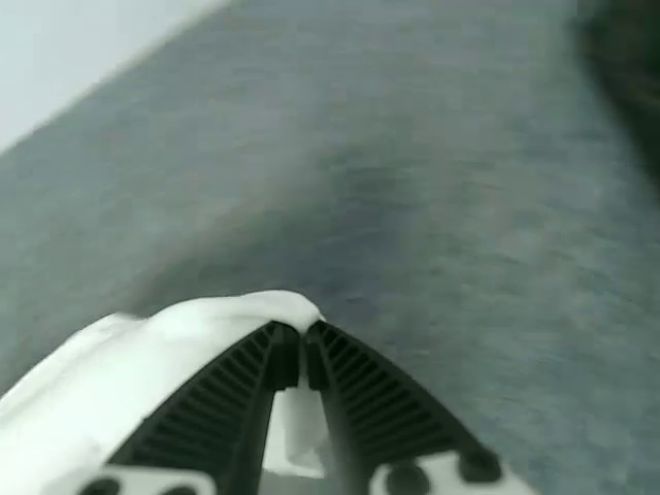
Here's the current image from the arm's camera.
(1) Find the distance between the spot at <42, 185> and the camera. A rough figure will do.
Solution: Its depth is about 35cm.
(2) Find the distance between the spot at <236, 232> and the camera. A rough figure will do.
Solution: Its depth is about 32cm.
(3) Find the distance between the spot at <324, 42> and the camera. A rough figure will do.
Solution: Its depth is about 36cm.
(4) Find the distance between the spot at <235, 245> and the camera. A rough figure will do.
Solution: Its depth is about 32cm.
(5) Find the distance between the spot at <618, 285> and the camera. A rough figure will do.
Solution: Its depth is about 27cm.
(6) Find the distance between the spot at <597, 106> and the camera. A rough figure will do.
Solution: Its depth is about 31cm.
